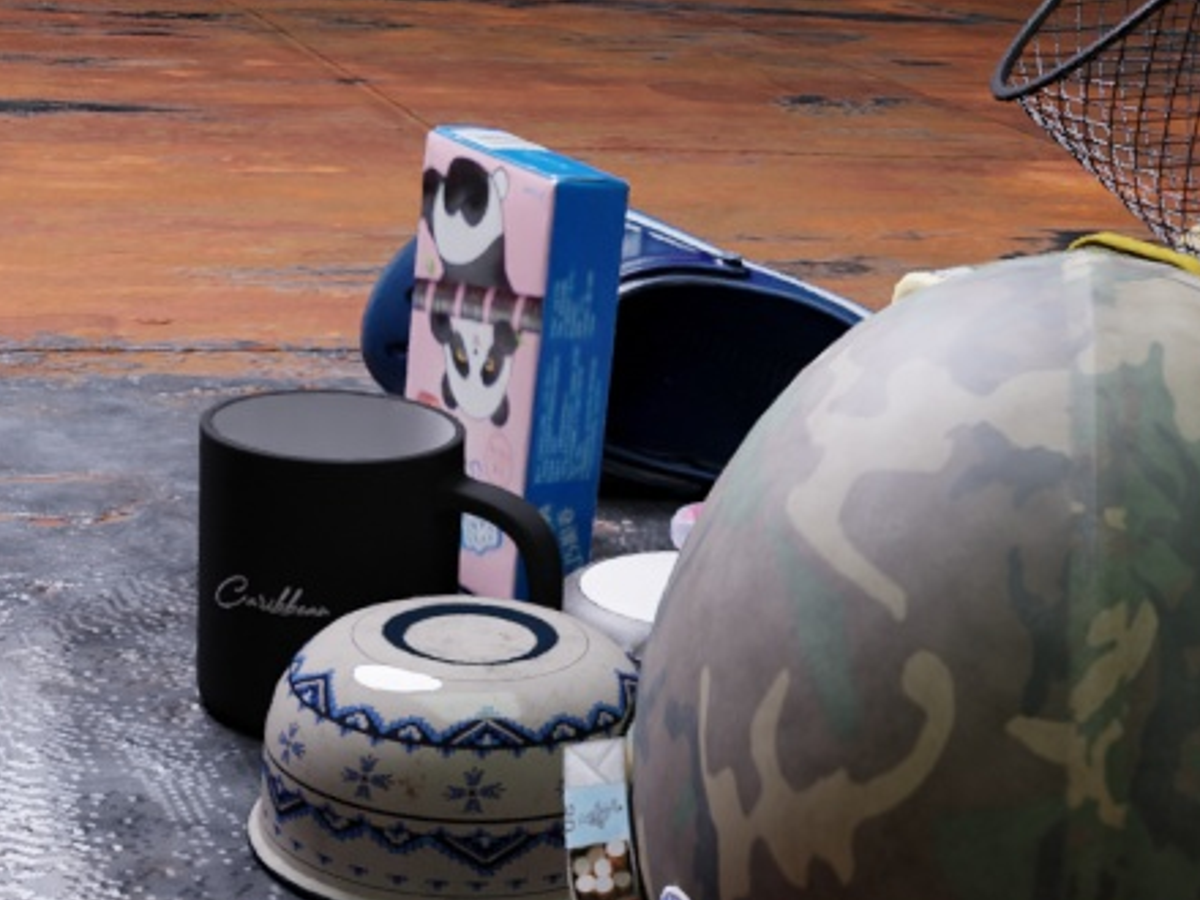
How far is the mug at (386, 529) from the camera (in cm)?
75.8
